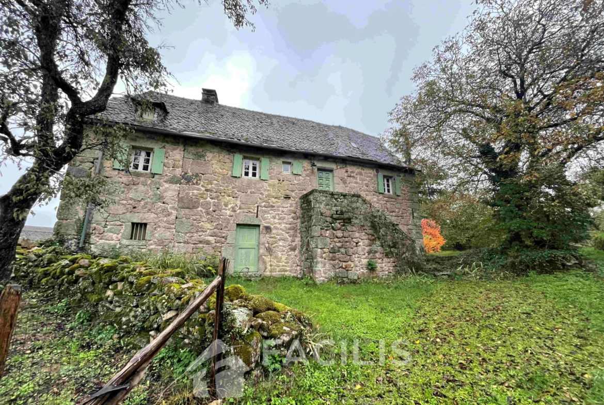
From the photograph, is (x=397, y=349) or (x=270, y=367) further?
(x=397, y=349)

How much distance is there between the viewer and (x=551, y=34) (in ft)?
22.5

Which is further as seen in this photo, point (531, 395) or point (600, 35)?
point (600, 35)

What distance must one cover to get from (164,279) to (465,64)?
11.1m

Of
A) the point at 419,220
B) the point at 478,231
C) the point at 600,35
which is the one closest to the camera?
the point at 600,35

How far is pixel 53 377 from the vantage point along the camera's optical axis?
8.30ft

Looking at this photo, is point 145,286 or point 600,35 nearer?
point 145,286

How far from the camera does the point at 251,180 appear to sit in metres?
8.68

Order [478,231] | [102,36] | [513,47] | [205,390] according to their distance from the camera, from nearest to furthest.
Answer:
1. [205,390]
2. [102,36]
3. [513,47]
4. [478,231]

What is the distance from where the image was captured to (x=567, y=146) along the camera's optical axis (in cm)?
611

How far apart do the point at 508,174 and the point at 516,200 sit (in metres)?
1.24

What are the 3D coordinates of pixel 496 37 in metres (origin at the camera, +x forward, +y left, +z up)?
(7.70, -6.31, 5.33)

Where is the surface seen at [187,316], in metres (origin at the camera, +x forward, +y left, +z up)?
(2.00, 0.97, -0.95)

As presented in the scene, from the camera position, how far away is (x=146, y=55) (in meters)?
4.84

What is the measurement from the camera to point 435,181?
10.2m

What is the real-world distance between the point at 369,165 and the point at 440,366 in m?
8.51

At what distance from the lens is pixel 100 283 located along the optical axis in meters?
3.93

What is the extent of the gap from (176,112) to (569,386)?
11551mm

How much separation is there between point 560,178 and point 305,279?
7840 millimetres

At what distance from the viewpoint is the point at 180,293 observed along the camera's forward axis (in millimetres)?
3102

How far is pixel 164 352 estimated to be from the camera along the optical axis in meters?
2.80

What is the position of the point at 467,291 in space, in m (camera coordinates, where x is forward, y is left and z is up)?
(5.87, -4.09, -2.19)

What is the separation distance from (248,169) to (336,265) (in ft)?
15.3
